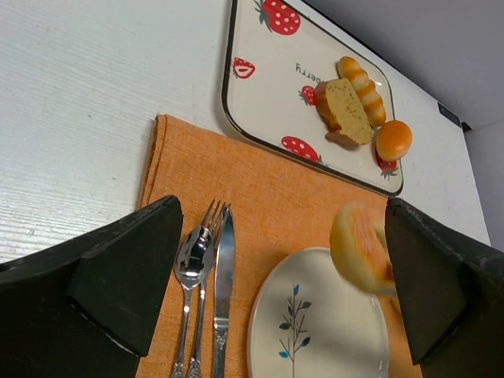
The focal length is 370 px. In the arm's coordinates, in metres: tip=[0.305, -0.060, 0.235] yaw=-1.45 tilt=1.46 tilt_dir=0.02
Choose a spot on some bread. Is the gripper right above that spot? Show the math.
Bread: pixel (336, 100)
Going straight down, the gripper lands at: (106, 288)
Gap right in the image ≈ 0.246 m
Gap up in the image ≈ 0.306 m
Image right, in the arm's axes = (cos(yaw), sin(yaw)) = (cos(-1.45), sin(-1.45)) = (0.121, -0.993)
Image up, in the arm's axes = (-sin(yaw), cos(yaw)) = (0.993, 0.121)
Move = gap right · image right + gap up · image up = 0.246 · (0.121, -0.993) + 0.306 · (0.993, 0.121) = (0.334, -0.207) m
New position = tip + move = (0.305, -0.060) + (0.334, -0.207) = (0.639, -0.267) m
Length of the move = √(0.334² + (-0.207)²) = 0.393 m
Lined up (within 0.02 m)? 0.393 ≥ 0.02, so no
